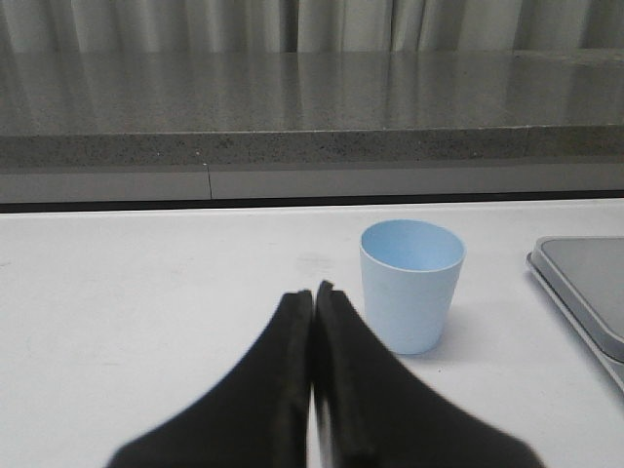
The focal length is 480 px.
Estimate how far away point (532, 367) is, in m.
0.346
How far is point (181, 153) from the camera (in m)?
0.534
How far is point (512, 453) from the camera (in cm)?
5.2
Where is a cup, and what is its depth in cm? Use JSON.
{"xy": [410, 257], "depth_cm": 38.5}
